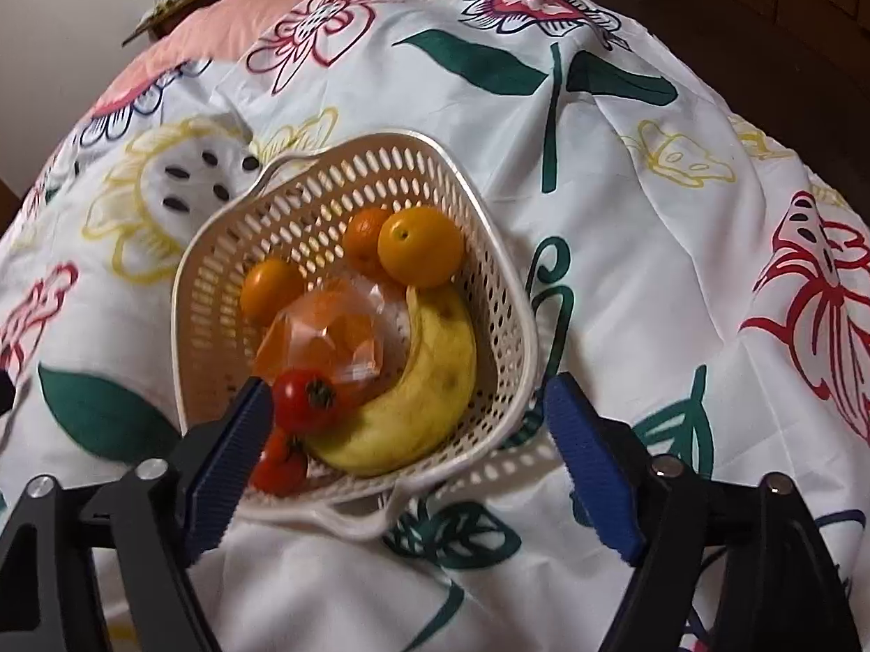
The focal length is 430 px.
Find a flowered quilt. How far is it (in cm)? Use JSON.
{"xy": [721, 301], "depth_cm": 16.4}
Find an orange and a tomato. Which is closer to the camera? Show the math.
Orange: pixel (418, 242), depth ≈ 18.5 cm
Tomato: pixel (279, 471), depth ≈ 16.4 cm
Depths: 16.4 < 18.5
Closer: tomato
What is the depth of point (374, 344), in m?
0.19
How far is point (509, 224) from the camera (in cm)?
22.3
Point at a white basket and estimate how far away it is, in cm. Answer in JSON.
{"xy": [294, 220], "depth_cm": 23.6}
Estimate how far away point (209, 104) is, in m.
0.41
